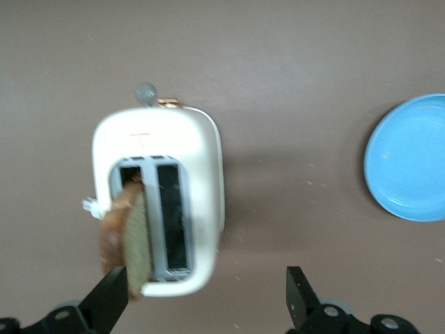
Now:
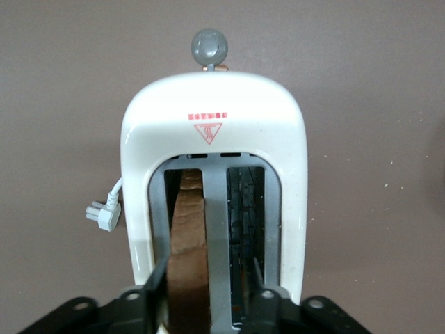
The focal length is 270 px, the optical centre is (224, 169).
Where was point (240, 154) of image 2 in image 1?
[163, 157]
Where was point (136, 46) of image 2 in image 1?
[117, 85]
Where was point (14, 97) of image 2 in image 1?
[34, 122]
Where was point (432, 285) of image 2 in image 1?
[356, 264]
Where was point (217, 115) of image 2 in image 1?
[145, 134]
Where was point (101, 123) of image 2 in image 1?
hidden
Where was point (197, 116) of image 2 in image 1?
[134, 135]
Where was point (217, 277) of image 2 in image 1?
[156, 237]
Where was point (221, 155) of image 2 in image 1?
[152, 158]
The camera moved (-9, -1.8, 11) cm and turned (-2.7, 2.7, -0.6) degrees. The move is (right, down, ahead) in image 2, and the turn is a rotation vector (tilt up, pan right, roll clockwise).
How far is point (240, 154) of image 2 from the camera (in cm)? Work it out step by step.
In image 1: (163, 157)
Lens distortion: small
Without the rotation = (163, 157) rotated by (2.7, -2.7, 0.6) degrees = (149, 143)
Shift in x = 149 - 240 = -91 px
Pixels from centre = 149 - 224 = -75 px
Depth = (focal length * move right - pixels from centre * move ahead) / shift = (270 * (-9) - (-75) * 11) / (-91) = (-2430 - (-825)) / (-91) = -1605 / (-91) = 17.6 cm
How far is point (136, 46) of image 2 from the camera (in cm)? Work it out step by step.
In image 1: (117, 85)
Lens distortion: small
Without the rotation = (117, 85) rotated by (2.7, -2.7, 0.6) degrees = (101, 68)
Shift in x = 101 - 136 = -35 px
Pixels from centre = 101 - 224 = -123 px
Depth = (focal length * move right - pixels from centre * move ahead) / shift = (270 * (-9) - (-123) * 11) / (-35) = (-2430 - (-1353)) / (-35) = -1077 / (-35) = 30.8 cm
